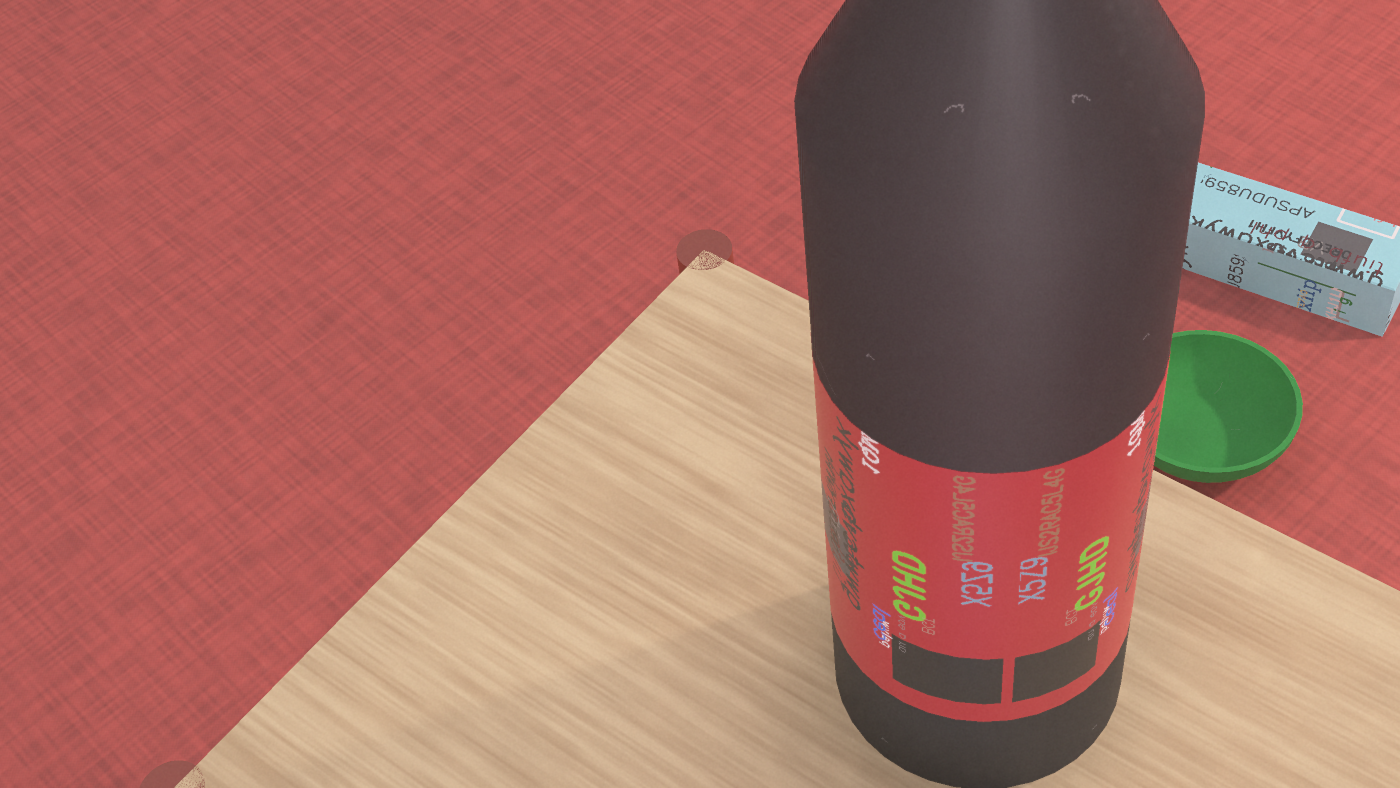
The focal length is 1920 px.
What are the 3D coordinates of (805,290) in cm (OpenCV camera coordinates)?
(6.1, -6.0, 111.1)

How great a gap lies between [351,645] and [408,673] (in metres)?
0.023

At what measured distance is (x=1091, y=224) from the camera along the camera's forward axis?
1.275 feet

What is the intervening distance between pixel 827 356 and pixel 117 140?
908mm

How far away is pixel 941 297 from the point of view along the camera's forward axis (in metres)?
0.405

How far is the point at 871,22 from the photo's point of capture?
39.0 cm

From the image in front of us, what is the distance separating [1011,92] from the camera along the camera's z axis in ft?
1.235

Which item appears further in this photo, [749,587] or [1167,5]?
[1167,5]

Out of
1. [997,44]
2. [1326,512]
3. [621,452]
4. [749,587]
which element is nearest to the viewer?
[997,44]

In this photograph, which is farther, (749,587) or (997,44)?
(749,587)

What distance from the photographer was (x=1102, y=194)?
387 millimetres

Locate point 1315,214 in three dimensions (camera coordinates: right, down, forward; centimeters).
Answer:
(34.0, -9.9, 106.0)

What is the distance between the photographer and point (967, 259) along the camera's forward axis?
1.291 feet

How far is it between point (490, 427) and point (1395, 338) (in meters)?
0.499

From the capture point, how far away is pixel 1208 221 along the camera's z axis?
1064 mm

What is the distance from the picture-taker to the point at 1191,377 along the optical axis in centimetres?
103.2

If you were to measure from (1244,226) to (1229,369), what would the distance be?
8.7 centimetres
